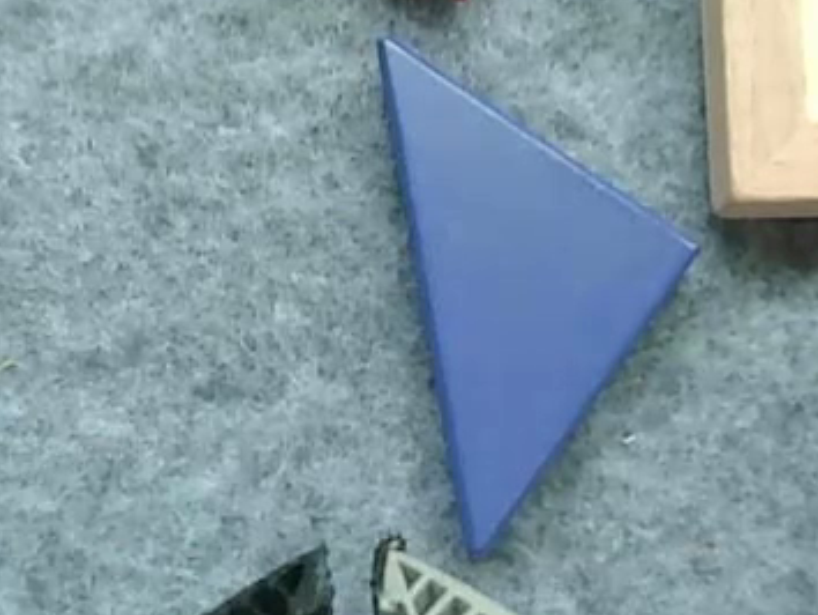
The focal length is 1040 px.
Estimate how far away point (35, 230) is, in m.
0.138
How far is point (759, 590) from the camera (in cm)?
13.1
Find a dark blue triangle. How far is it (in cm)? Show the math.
Position in the image: (516, 299)
Endpoints: (420, 299), (695, 249)
Size in the image = sqrt((695 - 420)**2 + (299 - 249)**2) = 280 px
Real size ~ 3.3 cm
Distance from the camera = focal length * real size / size in the image = 1040 * 3.3 / 280 = 12.3 cm
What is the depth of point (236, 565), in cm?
13.4
